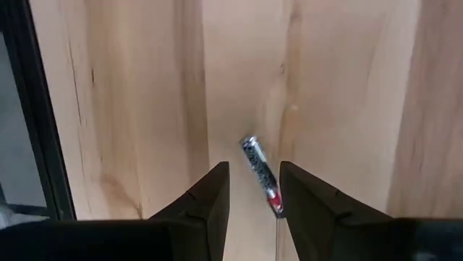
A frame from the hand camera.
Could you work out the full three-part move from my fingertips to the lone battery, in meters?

right by 0.001, down by 0.005, forward by 0.006

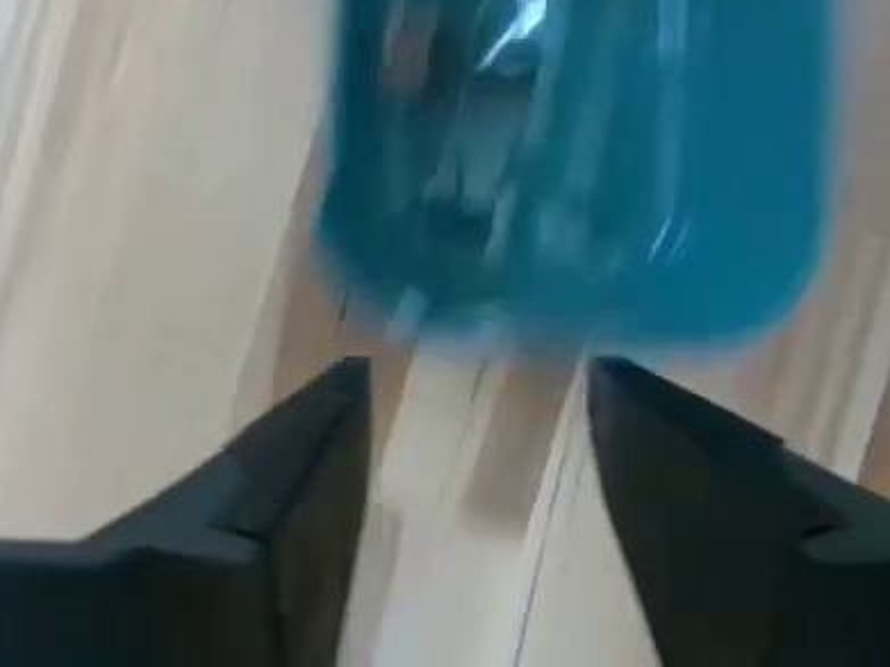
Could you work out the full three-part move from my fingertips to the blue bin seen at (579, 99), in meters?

right by 0.032, up by 0.029, forward by 0.110

